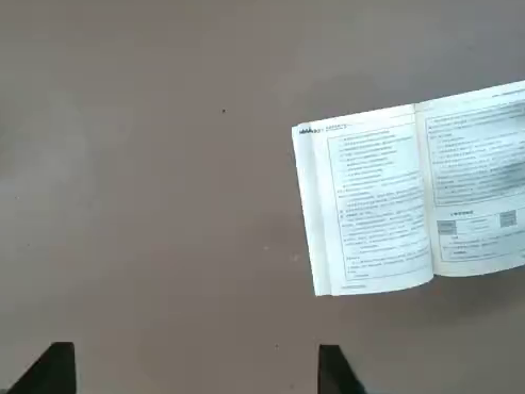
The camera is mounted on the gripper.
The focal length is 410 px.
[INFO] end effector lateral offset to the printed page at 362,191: right: 183 millimetres
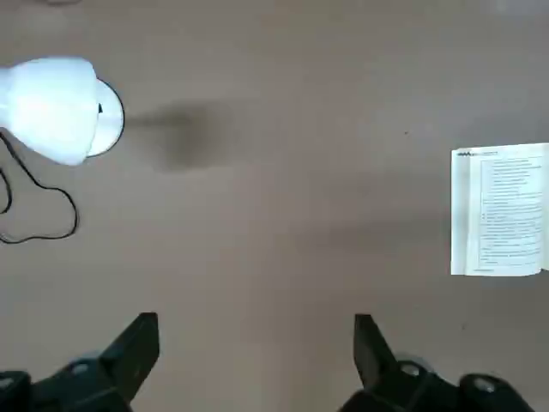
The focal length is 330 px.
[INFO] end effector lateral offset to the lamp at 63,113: left: 195 millimetres
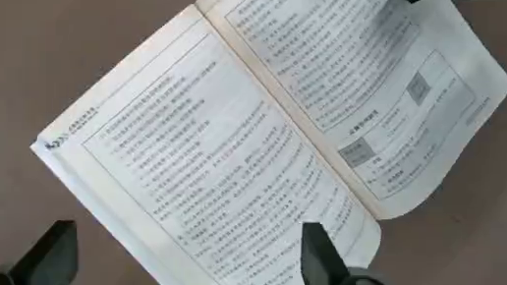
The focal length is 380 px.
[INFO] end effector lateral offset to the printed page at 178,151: left: 16 millimetres
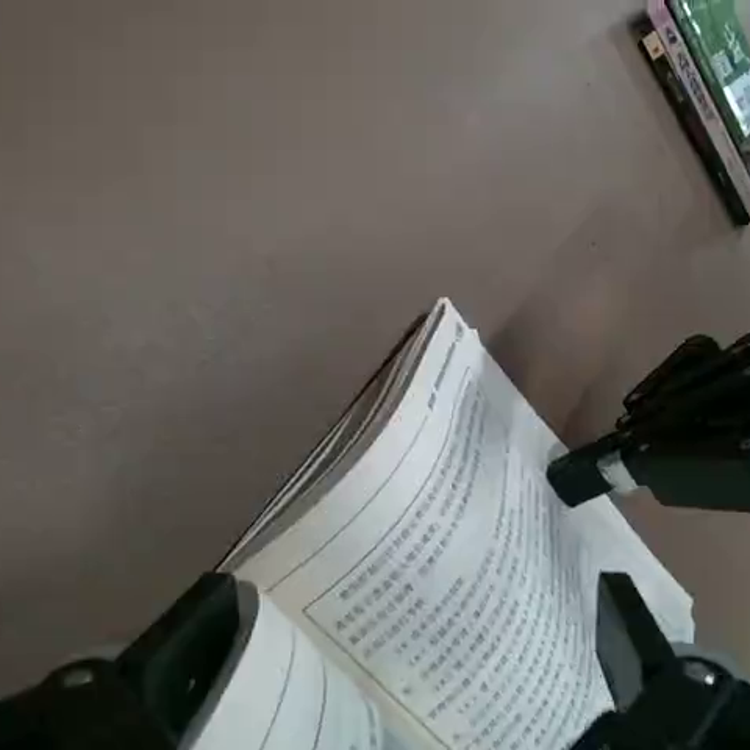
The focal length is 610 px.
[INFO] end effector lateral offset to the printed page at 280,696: left: 37 millimetres
